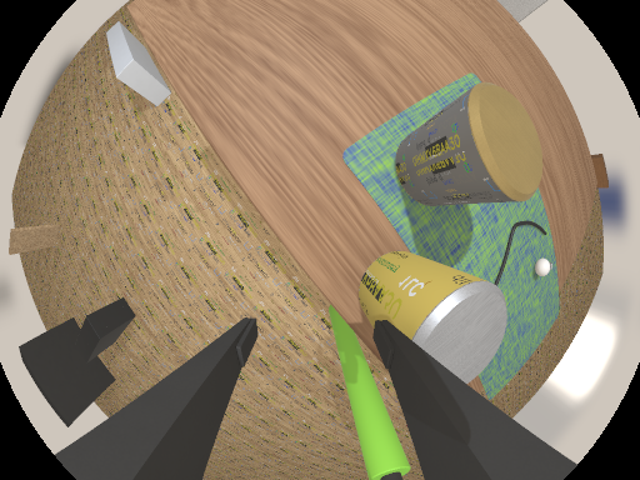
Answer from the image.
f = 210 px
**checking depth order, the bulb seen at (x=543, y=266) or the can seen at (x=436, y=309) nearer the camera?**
The can

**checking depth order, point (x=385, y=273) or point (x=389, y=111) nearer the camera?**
Point (x=385, y=273)

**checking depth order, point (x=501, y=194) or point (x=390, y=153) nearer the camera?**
Point (x=501, y=194)

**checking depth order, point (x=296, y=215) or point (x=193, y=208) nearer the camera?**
Point (x=296, y=215)

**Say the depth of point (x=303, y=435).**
About 127.2 cm

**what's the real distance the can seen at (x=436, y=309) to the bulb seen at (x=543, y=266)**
About 29.1 cm

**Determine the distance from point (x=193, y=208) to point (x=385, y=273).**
About 119.5 cm

